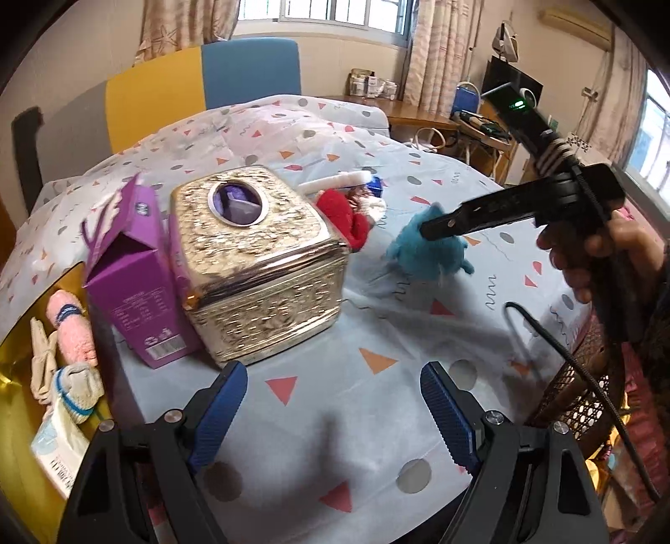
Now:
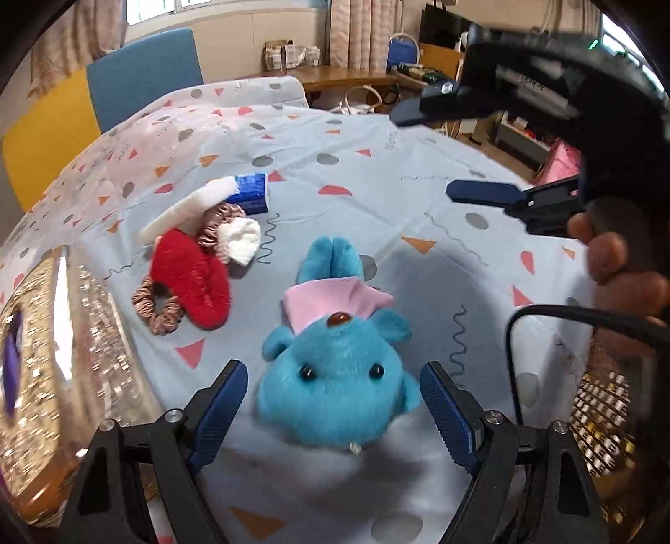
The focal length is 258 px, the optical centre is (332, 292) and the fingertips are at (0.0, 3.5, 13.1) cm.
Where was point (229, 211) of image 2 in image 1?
[366, 191]
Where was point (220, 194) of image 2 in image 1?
[368, 178]
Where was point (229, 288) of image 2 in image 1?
[367, 231]
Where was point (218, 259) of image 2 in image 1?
[361, 214]
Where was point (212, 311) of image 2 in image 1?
[354, 241]
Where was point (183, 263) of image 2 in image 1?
[342, 209]
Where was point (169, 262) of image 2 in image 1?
[334, 205]
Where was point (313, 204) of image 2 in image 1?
[407, 205]
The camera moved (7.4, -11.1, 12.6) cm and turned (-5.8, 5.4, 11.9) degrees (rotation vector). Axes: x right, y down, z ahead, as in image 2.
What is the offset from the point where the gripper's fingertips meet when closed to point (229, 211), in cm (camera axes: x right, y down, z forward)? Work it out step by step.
Match in image 1: (366, 191)
Lens distortion: too large to triangulate
Depth by eye ≈ 21.1 cm
Right of the camera ≈ -9.3 cm
Down from the camera ≈ -7.3 cm
Offset = (right, down, depth) - fingertips = (-9.3, -7.3, 21.1) - (0.0, 3.5, 13.1) = (-9.3, -10.8, 8.0) cm
Between the fingers? no
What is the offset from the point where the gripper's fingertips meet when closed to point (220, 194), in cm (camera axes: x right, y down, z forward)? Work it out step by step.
Match in image 1: (368, 178)
Lens distortion: too large to triangulate
Depth by eye ≈ 19.1 cm
Right of the camera ≈ -9.4 cm
Down from the camera ≈ -8.3 cm
Offset = (right, down, depth) - fingertips = (-9.4, -8.3, 19.1) - (0.0, 3.5, 13.1) = (-9.4, -11.8, 6.0) cm
Between the fingers? no
